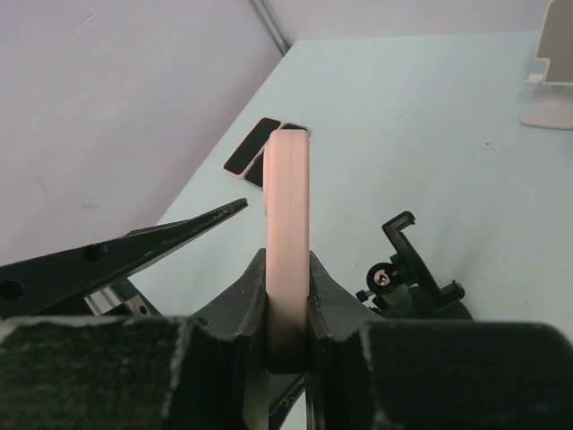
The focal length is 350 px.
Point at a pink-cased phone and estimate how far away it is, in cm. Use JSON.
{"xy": [285, 165], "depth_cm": 9.9}
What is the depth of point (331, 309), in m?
0.084
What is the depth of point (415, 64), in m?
0.633
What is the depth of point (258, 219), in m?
0.627
